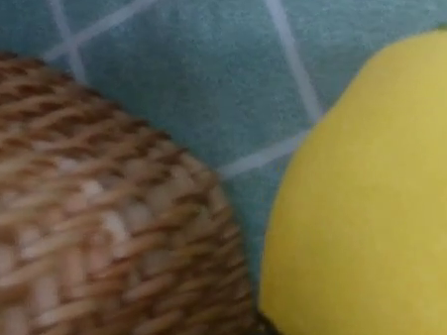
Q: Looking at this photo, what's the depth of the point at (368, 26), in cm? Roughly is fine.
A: around 17 centimeters
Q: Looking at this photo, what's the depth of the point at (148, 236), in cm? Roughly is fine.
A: around 15 centimeters
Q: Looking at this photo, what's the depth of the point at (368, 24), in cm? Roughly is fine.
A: around 17 centimeters
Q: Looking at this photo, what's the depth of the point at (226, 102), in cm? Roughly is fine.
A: around 18 centimeters
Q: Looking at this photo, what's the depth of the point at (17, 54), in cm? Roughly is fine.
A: around 20 centimeters
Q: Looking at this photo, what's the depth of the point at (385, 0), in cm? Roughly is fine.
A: around 17 centimeters
